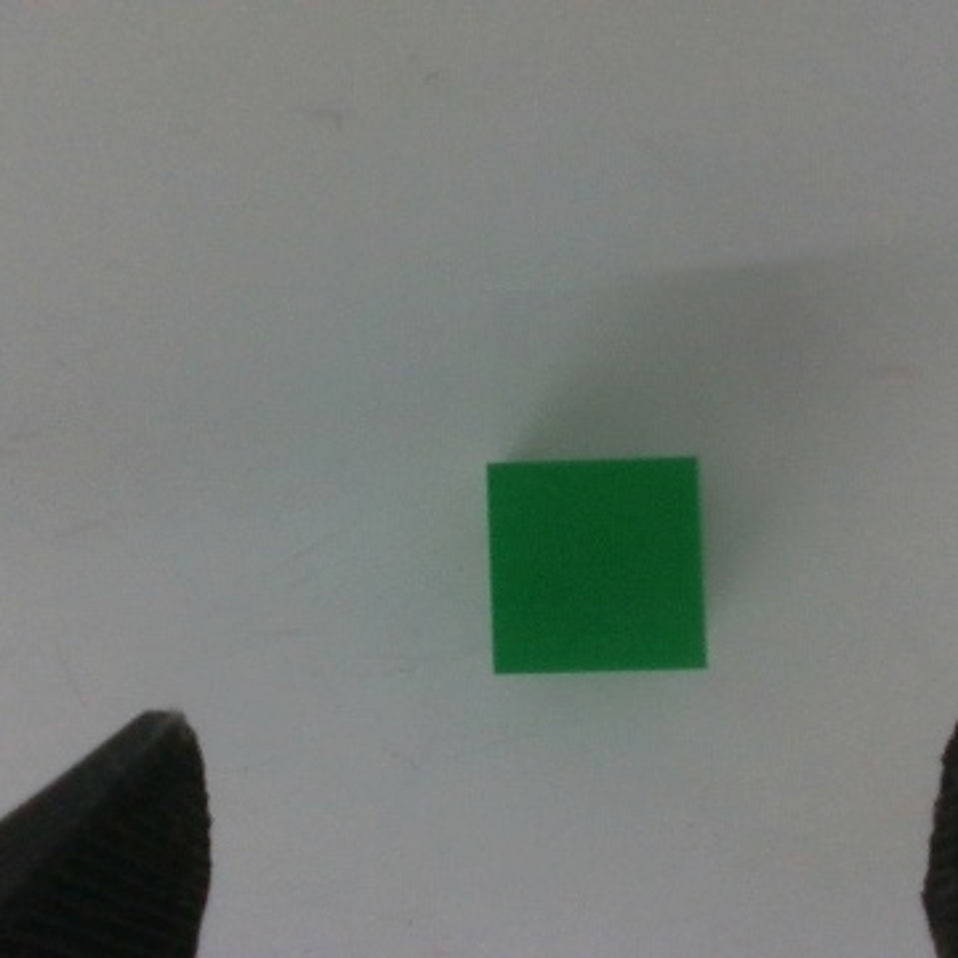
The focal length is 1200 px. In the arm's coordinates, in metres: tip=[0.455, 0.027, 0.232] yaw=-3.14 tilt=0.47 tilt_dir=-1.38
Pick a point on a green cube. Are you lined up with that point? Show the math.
Green cube: at (592, 565)
Where the gripper would land: (603, 680)
Error right in the picture ≈ -0.002 m
Error up in the picture ≈ 0.028 m
Picture right, in the arm's axes = (cos(yaw), sin(yaw)) = (cos(-3.14), sin(-3.14)) = (-1.000, -0.002)
Picture up, in the arm's axes = (-sin(yaw), cos(yaw)) = (0.002, -1.000)
Move = error right × picture right + error up × picture up = -0.002 × (-1.000, -0.002) + 0.028 × (0.002, -1.000) = (0.002, -0.028) m
Target = tip + move = (0.455, 0.027) + (0.002, -0.028) = (0.457, -0.001) m
Length of the move = √(0.002² + (-0.028)²) = 0.028 m
Lined up (within 0.02 m)? 0.028 ≥ 0.02, so no
